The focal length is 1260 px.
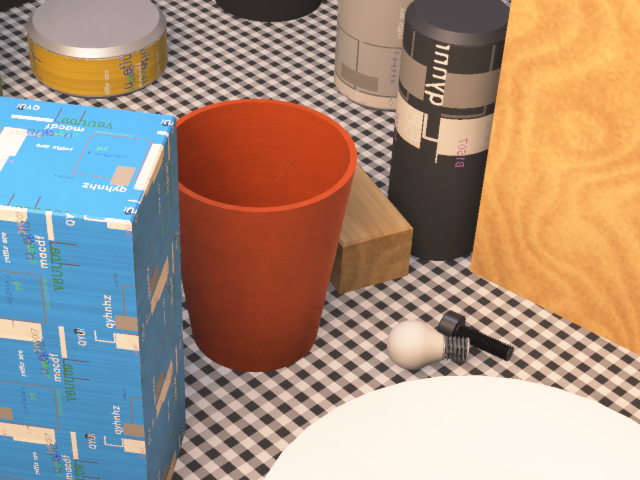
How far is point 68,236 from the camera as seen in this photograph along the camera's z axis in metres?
0.409

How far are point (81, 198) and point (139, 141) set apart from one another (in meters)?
0.037

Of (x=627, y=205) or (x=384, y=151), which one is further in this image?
(x=384, y=151)

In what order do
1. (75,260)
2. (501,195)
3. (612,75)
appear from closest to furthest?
(75,260)
(612,75)
(501,195)

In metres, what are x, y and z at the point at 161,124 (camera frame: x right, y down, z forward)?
(-0.056, -0.041, 0.447)

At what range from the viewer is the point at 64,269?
418 millimetres

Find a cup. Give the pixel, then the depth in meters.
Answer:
[254, 251], 0.527 meters

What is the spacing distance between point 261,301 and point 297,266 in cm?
2.4

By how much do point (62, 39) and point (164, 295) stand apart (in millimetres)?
326

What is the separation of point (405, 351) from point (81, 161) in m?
0.207

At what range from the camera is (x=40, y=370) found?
44.9 centimetres

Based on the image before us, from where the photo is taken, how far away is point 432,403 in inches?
21.91

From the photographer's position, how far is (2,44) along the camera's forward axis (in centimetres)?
80.9

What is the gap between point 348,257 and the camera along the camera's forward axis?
61.6cm

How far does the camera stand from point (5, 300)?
0.430 m

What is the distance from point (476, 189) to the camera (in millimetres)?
627

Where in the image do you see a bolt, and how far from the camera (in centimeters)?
(476,339), 59.5 centimeters

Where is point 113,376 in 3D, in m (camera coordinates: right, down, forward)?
(-0.073, 0.048, 0.446)

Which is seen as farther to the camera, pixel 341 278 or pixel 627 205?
pixel 341 278
